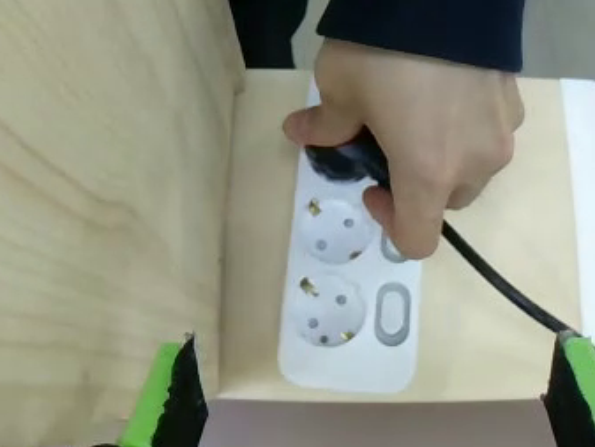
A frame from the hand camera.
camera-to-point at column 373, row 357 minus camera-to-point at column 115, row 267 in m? The gap is 0.125m.
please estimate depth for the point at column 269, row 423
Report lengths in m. 0.396m or so.
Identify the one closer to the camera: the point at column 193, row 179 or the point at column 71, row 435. It looks like the point at column 71, row 435 is nearer.
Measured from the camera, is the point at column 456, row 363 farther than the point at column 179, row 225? Yes.
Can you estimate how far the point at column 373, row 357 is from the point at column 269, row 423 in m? The distance is about 0.118m.
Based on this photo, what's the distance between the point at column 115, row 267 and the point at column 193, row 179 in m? approx 0.106m
